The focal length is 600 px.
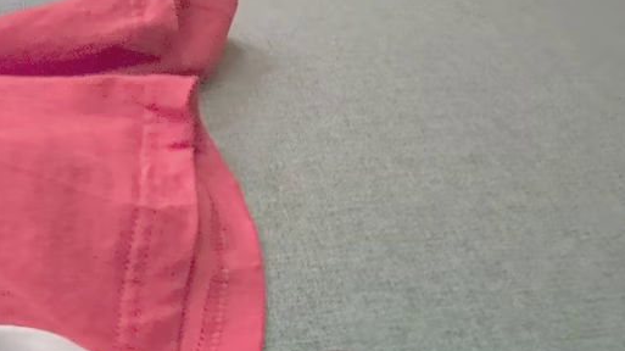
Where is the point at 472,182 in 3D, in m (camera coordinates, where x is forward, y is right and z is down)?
(0.227, 0.054, 0.004)

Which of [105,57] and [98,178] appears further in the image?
[105,57]

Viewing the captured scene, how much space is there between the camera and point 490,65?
307mm

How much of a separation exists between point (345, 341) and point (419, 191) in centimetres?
7.2

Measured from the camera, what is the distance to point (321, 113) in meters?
0.262

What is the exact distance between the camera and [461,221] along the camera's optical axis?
0.209 metres

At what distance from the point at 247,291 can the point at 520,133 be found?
0.133 metres

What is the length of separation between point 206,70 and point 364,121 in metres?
0.071

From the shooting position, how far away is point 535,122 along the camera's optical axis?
263mm

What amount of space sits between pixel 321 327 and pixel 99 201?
0.076m

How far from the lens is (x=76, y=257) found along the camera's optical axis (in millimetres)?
163

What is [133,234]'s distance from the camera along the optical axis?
0.569 ft

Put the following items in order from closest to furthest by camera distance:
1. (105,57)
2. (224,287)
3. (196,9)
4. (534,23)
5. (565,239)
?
(224,287) < (565,239) < (105,57) < (196,9) < (534,23)

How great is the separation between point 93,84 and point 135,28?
31 mm

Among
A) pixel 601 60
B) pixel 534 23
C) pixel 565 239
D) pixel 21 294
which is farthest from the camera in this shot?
pixel 534 23

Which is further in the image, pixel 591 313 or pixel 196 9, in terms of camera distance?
pixel 196 9

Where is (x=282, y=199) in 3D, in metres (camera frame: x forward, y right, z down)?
(0.213, -0.010, 0.008)

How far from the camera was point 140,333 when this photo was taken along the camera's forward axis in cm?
15.4

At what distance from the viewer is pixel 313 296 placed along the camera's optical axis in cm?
17.8

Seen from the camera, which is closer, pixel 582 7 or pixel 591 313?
pixel 591 313

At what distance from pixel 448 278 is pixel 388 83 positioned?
0.402ft

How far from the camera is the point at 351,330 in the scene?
0.169 meters

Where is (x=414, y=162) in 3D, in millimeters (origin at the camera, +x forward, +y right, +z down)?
(234, 36, -3)
